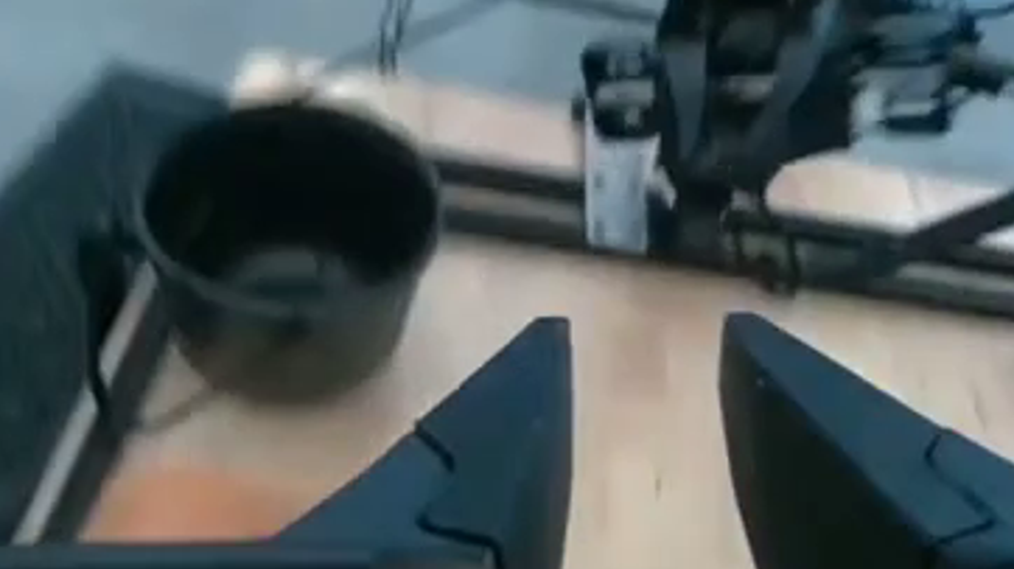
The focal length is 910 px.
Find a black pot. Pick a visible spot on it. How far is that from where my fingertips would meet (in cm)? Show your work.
Where the fingertips would meet: pixel (640, 344), depth ≈ 11.0 cm
Black pot: pixel (289, 206), depth ≈ 62.9 cm
Ahead = object depth - fingertip depth = 62.9 - 11.0 = 51.9 cm
Right of the fingertips ≈ -19.4 cm
Down from the fingertips ≈ -0.5 cm
Distance = sqrt(ahead^2 + right^2 + down^2) = sqrt(51.9^2 + (-19.4)^2 + (-0.5)^2) = 55.4 cm
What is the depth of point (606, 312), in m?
0.69
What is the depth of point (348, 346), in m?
0.52
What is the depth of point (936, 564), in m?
0.06
